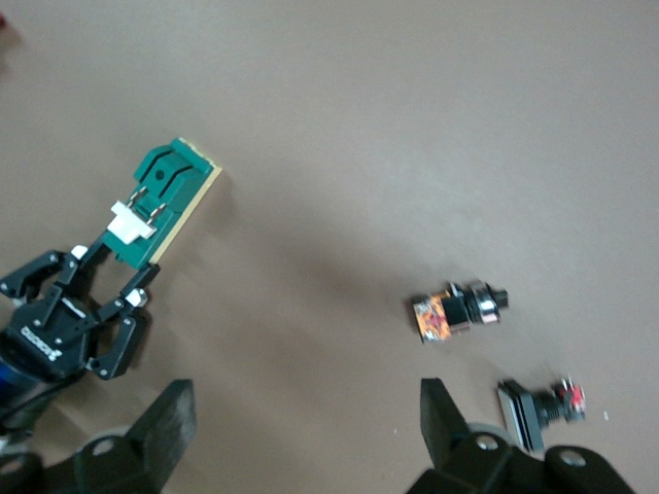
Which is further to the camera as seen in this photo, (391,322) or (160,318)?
(160,318)

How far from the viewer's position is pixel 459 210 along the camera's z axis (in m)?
0.35

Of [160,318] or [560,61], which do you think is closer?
[560,61]

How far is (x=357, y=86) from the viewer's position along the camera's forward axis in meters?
0.35

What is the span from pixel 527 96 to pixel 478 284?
0.539ft

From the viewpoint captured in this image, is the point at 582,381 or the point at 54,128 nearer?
the point at 582,381

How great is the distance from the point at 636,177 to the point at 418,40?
21.4 centimetres

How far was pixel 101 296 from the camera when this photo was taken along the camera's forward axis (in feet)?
1.32

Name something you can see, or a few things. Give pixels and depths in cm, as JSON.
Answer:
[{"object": "orange-and-black button", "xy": [458, 307], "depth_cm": 32.5}, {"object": "switch", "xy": [163, 197], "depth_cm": 33.5}, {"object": "tabletop", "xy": [432, 124], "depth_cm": 34.3}, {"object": "black button", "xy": [541, 407], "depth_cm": 33.1}]

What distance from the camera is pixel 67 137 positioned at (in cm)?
39.3

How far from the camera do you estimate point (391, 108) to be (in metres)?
0.35

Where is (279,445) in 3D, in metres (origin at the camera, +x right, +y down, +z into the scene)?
(-0.052, 0.193, 0.389)

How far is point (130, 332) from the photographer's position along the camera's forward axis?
0.36 m

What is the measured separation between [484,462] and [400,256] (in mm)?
264

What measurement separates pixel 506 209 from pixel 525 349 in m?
0.12

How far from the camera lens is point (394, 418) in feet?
1.22

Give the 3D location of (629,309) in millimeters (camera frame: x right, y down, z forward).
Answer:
(252, 51, 334)

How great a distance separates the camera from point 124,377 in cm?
40.8
